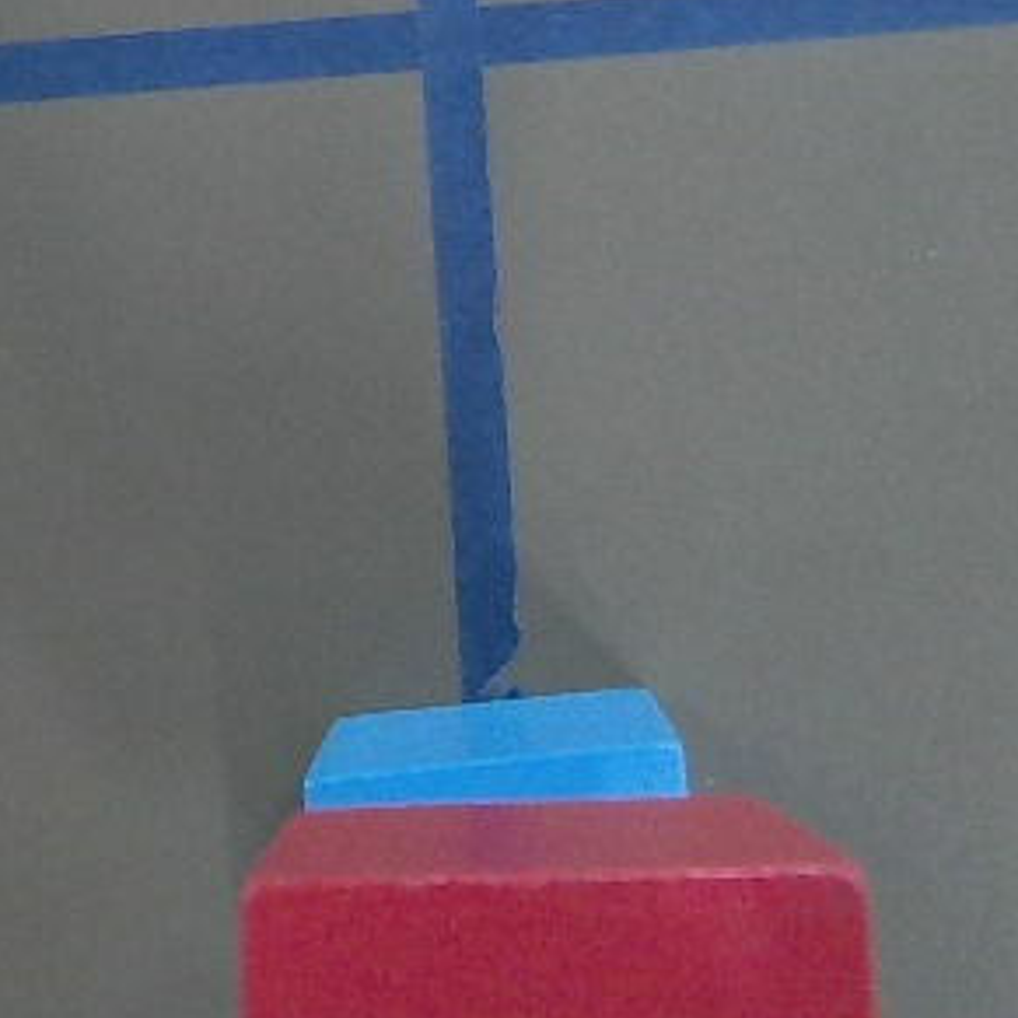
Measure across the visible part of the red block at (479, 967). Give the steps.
Physical span ≈ 5.5 cm
Endpoints: (246, 967), (869, 967)
Apparent span = 869 - 246 = 623 px
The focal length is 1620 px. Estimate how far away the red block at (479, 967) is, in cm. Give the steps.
Depth = focal length * physical span / apparent span = 1620 * 5.5 / 623 = 14.3 cm
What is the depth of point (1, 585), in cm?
26.4
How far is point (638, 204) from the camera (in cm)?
26.3
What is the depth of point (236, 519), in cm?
26.3
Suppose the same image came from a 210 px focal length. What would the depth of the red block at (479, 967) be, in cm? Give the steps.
Depth = focal length * physical span / apparent span = 210 * 5.5 / 623 = 1.9 cm
